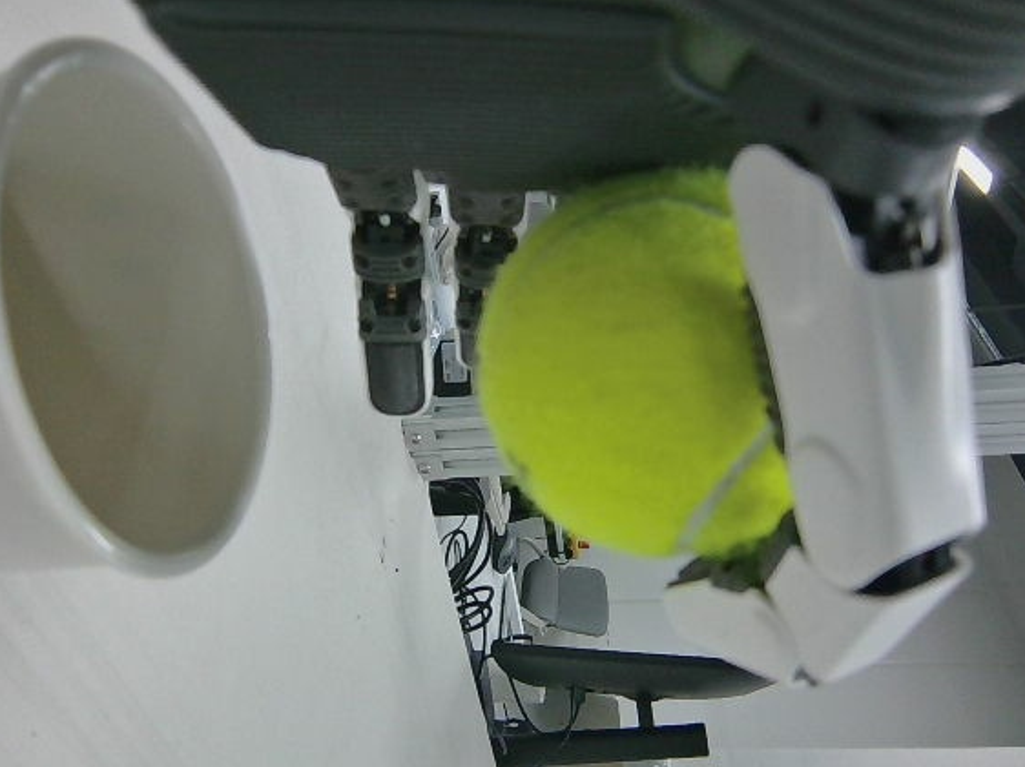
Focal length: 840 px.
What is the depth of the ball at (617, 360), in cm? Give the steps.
Real span ≈ 5.2 cm
Endpoints: (582, 189), (658, 557)
Span in the image = √((658 − 582)² + (557 − 189)²) = 376 px
Distance from the camera = focal length × real span ÷ span in the image = 840 × 5.2 ÷ 376 = 11.6 cm
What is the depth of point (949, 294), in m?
0.08
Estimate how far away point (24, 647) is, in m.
0.24
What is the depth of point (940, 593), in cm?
9.3
